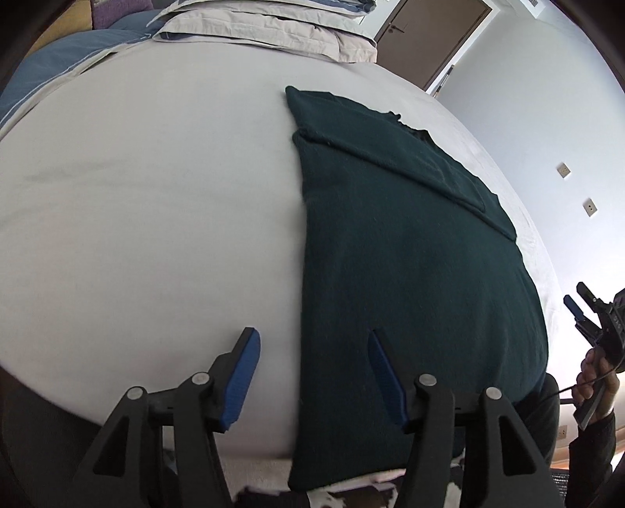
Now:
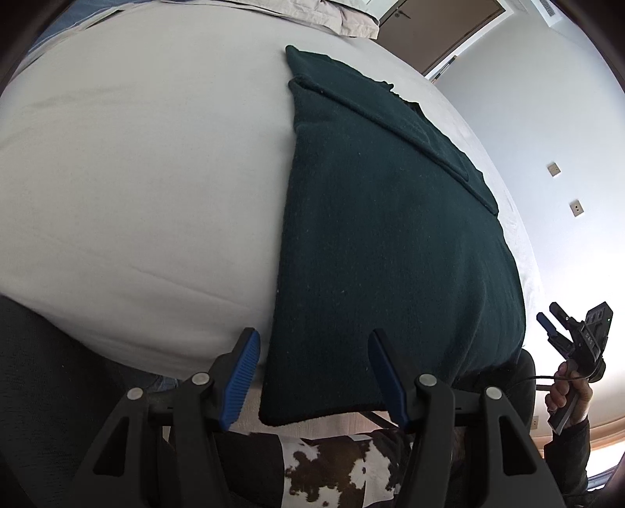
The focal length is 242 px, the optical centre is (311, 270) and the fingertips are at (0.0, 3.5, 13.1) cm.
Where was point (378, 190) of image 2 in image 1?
[396, 258]
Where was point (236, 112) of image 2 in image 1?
[240, 186]
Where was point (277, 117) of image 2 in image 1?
[284, 185]
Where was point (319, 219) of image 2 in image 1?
[337, 311]
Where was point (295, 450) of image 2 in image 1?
[322, 504]
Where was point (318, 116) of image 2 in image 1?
[327, 179]
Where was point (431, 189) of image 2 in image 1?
[449, 238]
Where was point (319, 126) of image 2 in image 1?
[329, 193]
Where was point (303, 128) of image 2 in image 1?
[313, 203]
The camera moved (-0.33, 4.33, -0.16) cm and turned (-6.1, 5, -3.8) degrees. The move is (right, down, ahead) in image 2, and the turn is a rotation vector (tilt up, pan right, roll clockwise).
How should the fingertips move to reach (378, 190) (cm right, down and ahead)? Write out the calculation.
Same point in image 1: (396, 258)
Lens distortion: too large to triangulate
Estimated depth ≈ 19.2 cm
Right of the camera ≈ 5.7 cm
Down from the camera ≈ -6.8 cm
Offset = (right, down, depth) - fingertips = (5.7, -6.8, 19.2) - (0.0, 3.5, 13.1) = (5.7, -10.3, 6.1) cm
Between the fingers? no
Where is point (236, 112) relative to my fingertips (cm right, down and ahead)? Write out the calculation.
Same point in image 1: (240, 186)
Lens distortion: too large to triangulate
Estimated depth ≈ 16.0 cm
Right of the camera ≈ -6.1 cm
Down from the camera ≈ -12.9 cm
Offset = (right, down, depth) - fingertips = (-6.1, -12.9, 16.0) - (0.0, 3.5, 13.1) = (-6.1, -16.4, 2.9) cm
Between the fingers? no
